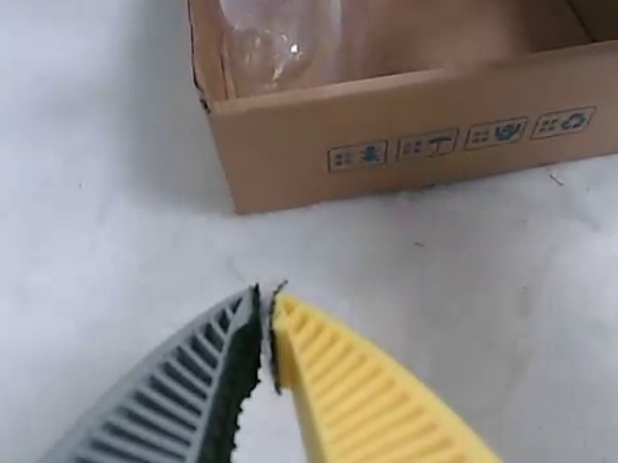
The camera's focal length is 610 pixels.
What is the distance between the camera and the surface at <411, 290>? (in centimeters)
Approximately 20 cm
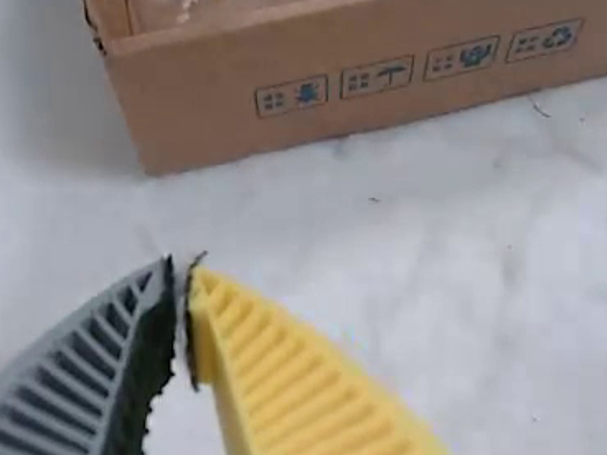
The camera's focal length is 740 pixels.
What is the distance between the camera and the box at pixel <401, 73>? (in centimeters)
Approximately 20 cm
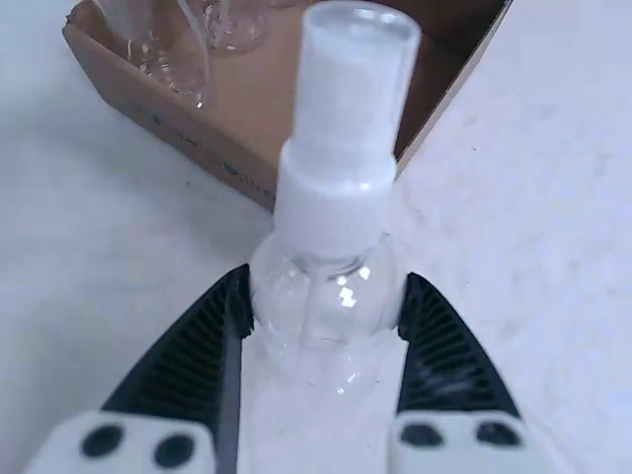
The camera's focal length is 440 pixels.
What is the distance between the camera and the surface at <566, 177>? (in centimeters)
Approximately 26 cm
